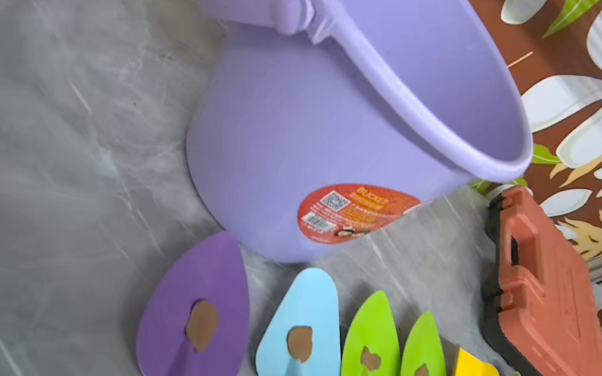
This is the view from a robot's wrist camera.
the bucket at pixel (278, 133) depth - 0.225 meters.
pixel (174, 21) depth - 0.390 meters.
pixel (431, 298) depth - 0.418 meters.
pixel (46, 154) depth - 0.257 meters.
pixel (338, 72) depth - 0.184 meters.
